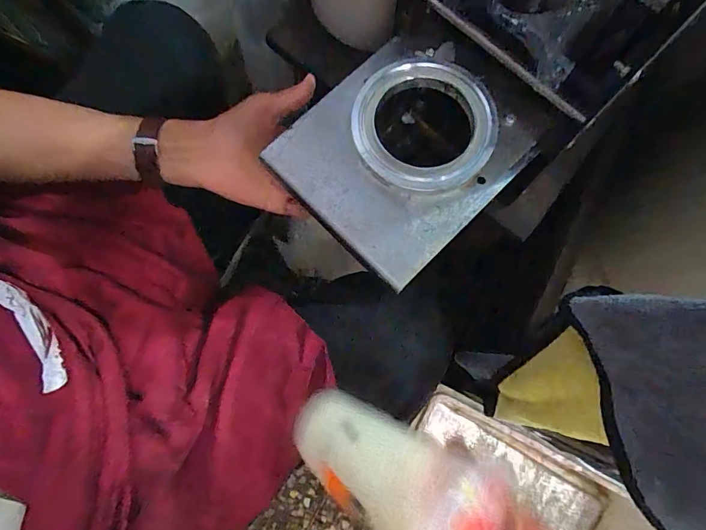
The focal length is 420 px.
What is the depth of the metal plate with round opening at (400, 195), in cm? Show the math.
Edges: (487, 75), (333, 231)
Real span ≈ 19.7 cm
Apparent span = √((487 - 333)² + (231 - 75)²) = 219 px
Distance = focal length × real span / apparent span = 420 × 19.7 / 219 = 37.8 cm
